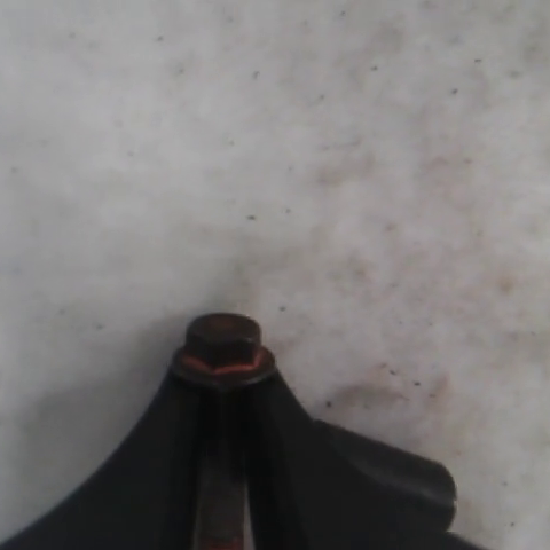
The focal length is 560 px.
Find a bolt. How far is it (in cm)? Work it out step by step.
Position in the image: (222, 347)
Edge pixels: (174, 361), (261, 343)
Apparent size = sqrt((261 - 174)^2 + (361 - 343)^2) = 89 px
Actual size: about 1.8 cm
Depth = focal length * actual size / apparent size = 560 * 1.8 / 89 = 11.3 cm
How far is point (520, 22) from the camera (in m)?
0.127
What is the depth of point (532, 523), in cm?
15.2
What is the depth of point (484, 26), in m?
0.125
